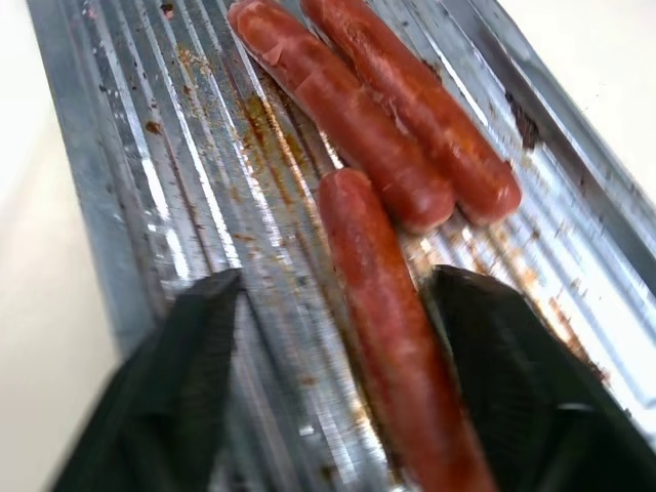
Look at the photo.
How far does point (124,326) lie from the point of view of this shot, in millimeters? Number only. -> 101
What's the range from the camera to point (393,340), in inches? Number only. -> 3.5
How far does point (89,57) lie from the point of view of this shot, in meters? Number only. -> 0.126
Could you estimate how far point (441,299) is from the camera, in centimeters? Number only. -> 10.2
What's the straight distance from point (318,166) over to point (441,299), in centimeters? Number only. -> 5.2
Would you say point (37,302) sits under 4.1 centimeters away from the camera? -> Nope.
